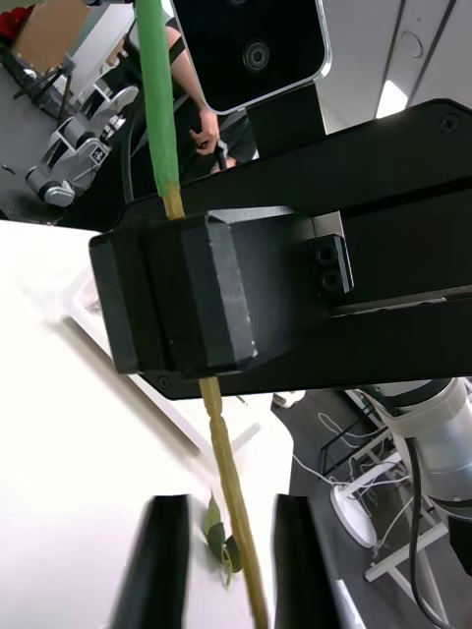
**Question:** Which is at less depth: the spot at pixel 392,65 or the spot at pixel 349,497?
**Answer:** The spot at pixel 349,497.

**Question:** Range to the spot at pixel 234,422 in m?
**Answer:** 0.68 meters from the camera.

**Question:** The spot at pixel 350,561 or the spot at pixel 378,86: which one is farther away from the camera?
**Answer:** The spot at pixel 378,86 sits farther back.

